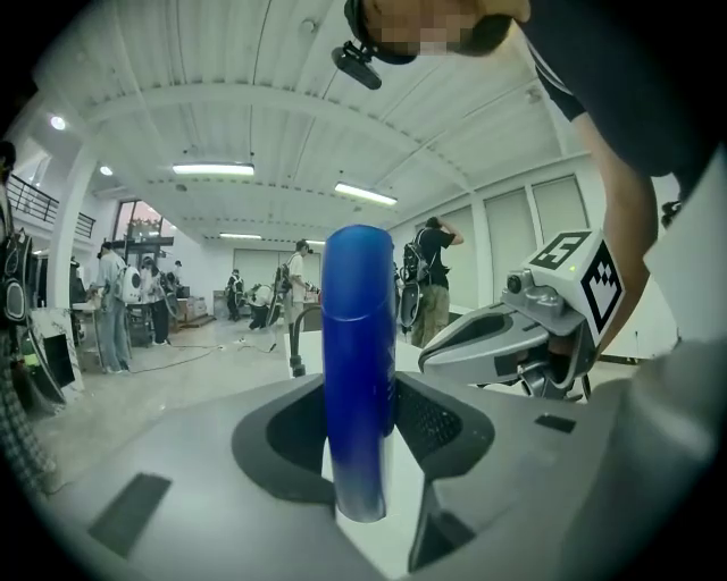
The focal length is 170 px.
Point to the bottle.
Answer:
(357, 330)

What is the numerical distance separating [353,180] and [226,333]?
13.892ft

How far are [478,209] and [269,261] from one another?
5.872m

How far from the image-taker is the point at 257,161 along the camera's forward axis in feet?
6.703

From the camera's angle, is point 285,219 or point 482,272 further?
point 285,219

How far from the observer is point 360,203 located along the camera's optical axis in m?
3.752

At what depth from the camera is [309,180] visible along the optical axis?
277.8cm

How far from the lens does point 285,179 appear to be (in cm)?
264.7

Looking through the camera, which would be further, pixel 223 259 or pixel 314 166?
pixel 223 259

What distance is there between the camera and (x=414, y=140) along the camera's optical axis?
6.169 ft

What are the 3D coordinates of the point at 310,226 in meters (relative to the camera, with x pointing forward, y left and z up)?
(5.072, 1.619, 1.982)

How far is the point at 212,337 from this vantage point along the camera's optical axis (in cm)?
281.4

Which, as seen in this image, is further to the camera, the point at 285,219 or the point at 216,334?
the point at 285,219

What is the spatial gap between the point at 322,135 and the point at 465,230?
3.039 m

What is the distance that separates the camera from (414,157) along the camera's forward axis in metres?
2.016

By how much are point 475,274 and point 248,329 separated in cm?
515.2

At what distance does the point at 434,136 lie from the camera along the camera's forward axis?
1616 mm

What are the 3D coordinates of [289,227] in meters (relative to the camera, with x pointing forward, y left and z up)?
(4.937, 2.281, 1.936)
